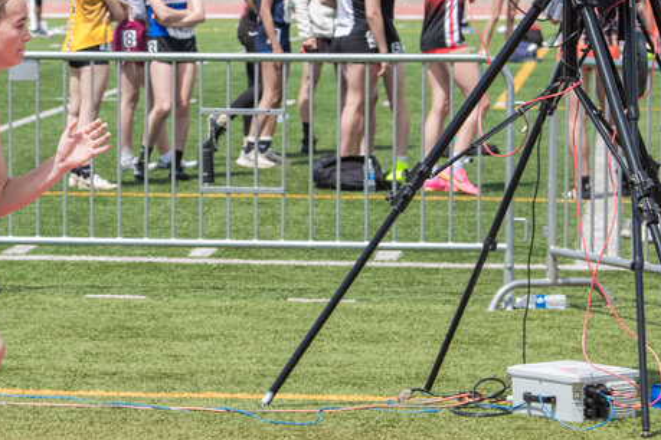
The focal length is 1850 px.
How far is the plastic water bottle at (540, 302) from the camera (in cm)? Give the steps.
Opposite edges: (514, 302), (567, 302)
Real span ≈ 29.6 cm
Apparent span = 567 − 514 = 53 px
Depth = focal length × real span / apparent span = 1850 × 29.6 / 53 = 1033.2 cm
